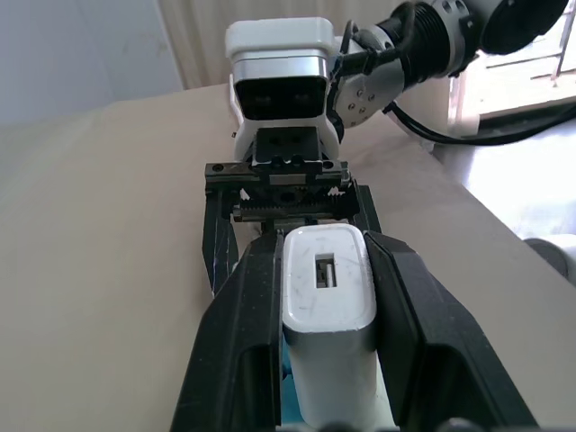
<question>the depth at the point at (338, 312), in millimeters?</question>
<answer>75mm.</answer>
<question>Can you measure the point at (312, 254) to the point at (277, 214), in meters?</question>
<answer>0.106m.</answer>
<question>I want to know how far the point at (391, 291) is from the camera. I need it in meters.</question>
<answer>0.072m.</answer>
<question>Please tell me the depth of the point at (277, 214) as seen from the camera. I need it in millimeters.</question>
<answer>193mm.</answer>
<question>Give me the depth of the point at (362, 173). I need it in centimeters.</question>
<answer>29.5cm.</answer>
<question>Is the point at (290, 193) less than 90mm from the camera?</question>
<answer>No.</answer>
